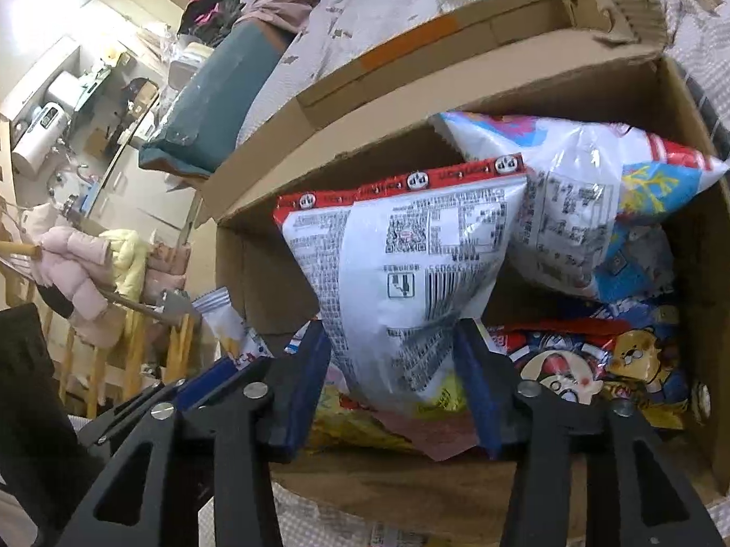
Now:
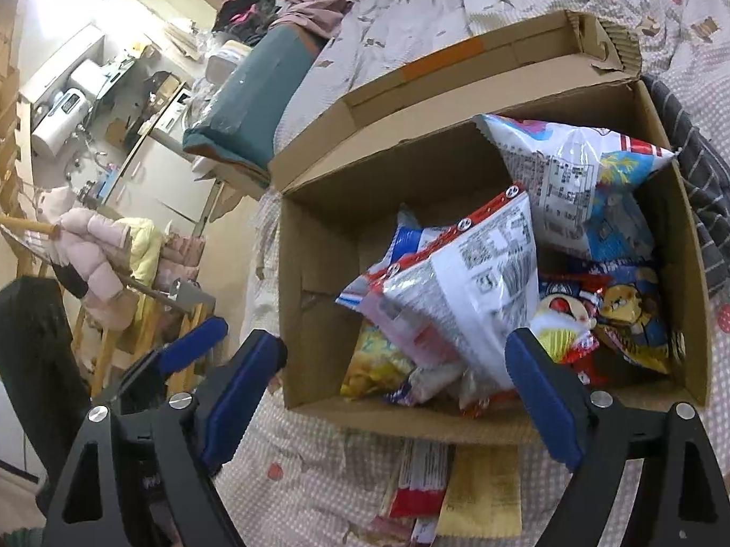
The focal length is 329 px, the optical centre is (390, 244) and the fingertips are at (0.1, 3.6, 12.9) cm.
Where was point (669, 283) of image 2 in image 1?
[696, 325]
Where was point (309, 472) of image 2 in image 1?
[285, 515]
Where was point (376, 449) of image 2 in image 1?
[346, 512]
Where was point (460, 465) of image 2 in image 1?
[435, 540]
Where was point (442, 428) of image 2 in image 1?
[409, 510]
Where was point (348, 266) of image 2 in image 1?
[304, 303]
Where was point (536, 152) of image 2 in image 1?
[522, 167]
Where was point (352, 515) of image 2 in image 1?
out of view
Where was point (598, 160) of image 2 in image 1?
[619, 178]
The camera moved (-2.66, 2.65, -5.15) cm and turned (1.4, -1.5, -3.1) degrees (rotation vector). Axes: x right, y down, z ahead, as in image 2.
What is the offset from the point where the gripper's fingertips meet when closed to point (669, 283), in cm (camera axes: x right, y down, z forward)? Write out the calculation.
In image 1: (696, 325)
Lens distortion: too large to triangulate
Estimated depth ≈ 15.3 cm
Right of the camera ≈ 17.9 cm
Down from the camera ≈ 2.5 cm
From the fingertips = (right, down, depth) - fingertips = (17.9, 2.5, 15.3) - (0.1, 3.6, 12.9) = (17.8, -1.1, 2.4) cm
Between the fingers? no
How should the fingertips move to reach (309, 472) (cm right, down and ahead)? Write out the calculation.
In image 1: (285, 515)
Lens distortion: too large to triangulate
Estimated depth ≈ 27.7 cm
Right of the camera ≈ -8.5 cm
Down from the camera ≈ 24.0 cm
From the fingertips = (right, down, depth) - fingertips = (-8.5, 24.0, 27.7) - (0.1, 3.6, 12.9) = (-8.6, 20.4, 14.8) cm
Between the fingers? no
